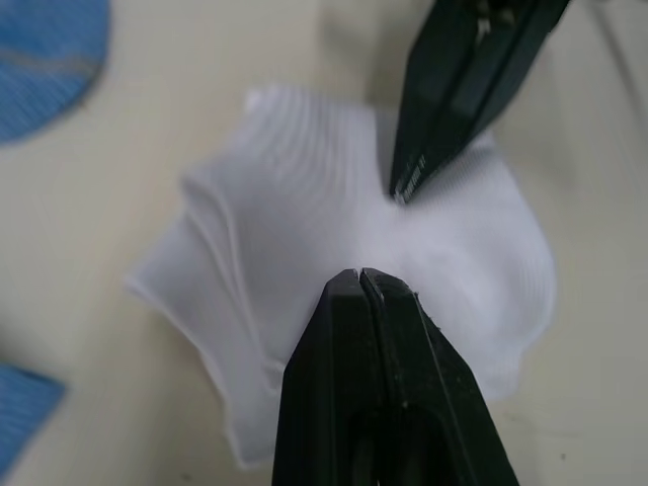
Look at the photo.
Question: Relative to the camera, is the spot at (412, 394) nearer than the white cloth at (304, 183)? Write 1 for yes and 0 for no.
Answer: 1

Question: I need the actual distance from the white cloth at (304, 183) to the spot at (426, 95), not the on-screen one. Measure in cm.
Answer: 4.6

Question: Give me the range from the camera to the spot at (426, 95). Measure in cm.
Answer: 11.8

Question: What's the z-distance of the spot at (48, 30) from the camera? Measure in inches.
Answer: 6.3

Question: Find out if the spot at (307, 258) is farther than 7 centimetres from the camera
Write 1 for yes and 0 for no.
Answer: 1

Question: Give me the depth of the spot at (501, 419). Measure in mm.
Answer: 105

